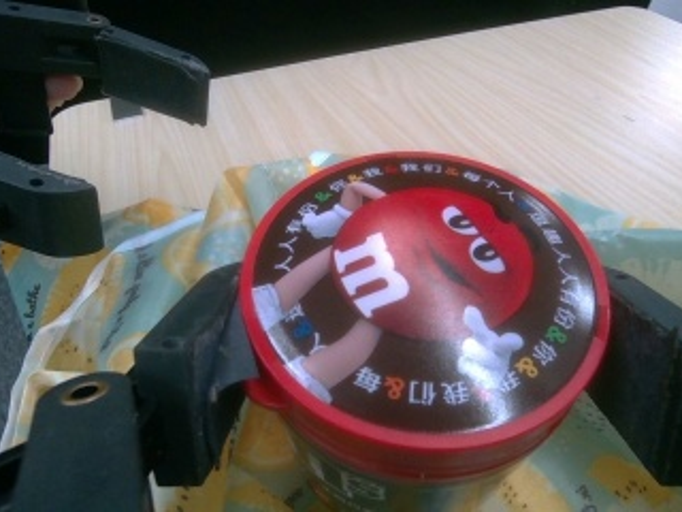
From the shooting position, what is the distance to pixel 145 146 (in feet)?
1.05

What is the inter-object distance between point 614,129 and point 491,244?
318mm

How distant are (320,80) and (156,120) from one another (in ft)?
0.43

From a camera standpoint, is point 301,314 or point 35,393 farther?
point 35,393

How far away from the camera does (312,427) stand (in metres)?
0.06

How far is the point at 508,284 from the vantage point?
0.223ft

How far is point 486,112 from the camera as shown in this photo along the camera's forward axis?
0.34m

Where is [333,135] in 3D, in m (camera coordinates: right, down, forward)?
(-0.005, -0.083, 0.322)

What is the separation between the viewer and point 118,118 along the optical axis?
34.4 cm

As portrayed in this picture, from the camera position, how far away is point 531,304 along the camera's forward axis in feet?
0.22

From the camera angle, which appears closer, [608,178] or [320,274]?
[320,274]

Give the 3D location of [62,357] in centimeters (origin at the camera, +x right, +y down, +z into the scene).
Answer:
(-8.7, 3.2, 15.0)

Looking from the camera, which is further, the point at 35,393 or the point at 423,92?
the point at 423,92

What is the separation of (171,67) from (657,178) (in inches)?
11.29

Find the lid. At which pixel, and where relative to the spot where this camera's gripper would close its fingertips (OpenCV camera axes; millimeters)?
(420, 289), offset (-4, -2, -45)

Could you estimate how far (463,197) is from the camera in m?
0.08

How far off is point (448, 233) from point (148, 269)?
0.11 m

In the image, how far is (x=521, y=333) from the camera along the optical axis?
2.51 inches
